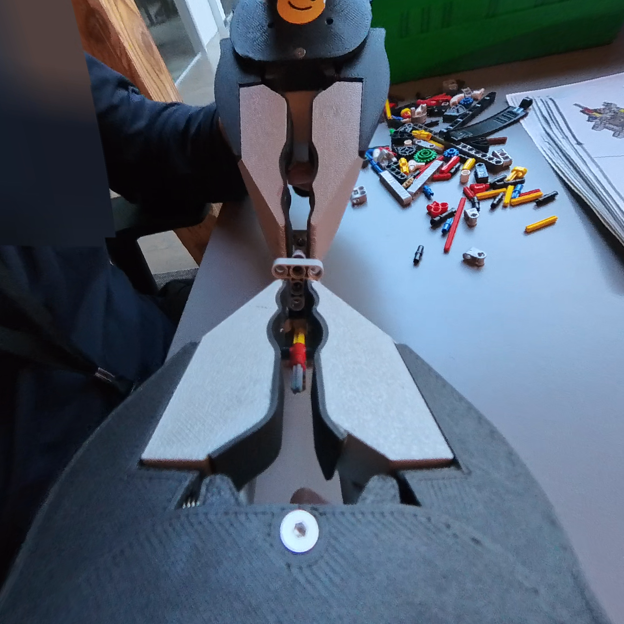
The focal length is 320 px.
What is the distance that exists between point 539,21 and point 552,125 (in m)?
0.164

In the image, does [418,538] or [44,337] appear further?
[44,337]

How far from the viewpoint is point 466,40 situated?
392 millimetres

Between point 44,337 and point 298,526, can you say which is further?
point 44,337

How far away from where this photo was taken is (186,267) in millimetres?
1418

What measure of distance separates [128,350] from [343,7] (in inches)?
12.37

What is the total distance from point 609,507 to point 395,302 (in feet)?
0.490

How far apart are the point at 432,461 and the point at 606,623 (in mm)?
29

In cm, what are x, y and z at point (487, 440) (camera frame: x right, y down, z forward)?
(3.7, 2.8, 7.0)

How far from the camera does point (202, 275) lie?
30.4cm

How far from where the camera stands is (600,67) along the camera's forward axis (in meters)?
0.356

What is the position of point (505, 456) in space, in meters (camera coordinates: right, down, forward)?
(0.039, 0.030, 0.067)

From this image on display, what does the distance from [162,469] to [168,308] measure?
0.426 m

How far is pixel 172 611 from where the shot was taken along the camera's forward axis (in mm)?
41

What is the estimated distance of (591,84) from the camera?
0.339 metres

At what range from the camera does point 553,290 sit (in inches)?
8.58

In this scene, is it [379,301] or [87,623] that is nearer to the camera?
[87,623]

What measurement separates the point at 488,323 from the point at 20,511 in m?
0.352

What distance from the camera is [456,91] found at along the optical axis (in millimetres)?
386

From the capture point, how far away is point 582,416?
17.3cm

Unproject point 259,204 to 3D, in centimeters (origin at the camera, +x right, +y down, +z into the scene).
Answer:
(-2.7, -5.4, 16.0)
